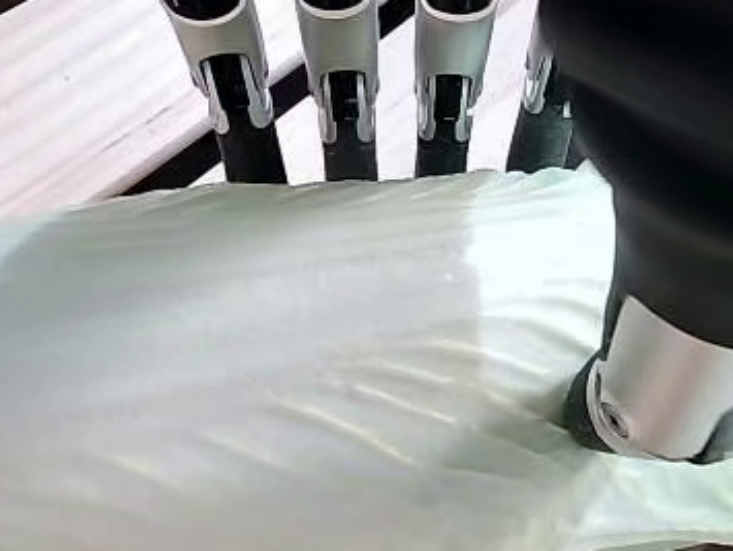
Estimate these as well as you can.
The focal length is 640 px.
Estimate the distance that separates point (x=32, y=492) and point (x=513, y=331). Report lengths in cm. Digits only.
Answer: 8.9
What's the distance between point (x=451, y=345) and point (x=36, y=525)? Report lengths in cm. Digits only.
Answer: 7.8
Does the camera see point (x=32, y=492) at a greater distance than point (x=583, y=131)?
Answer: yes
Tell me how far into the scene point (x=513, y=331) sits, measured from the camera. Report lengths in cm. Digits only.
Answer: 12.1
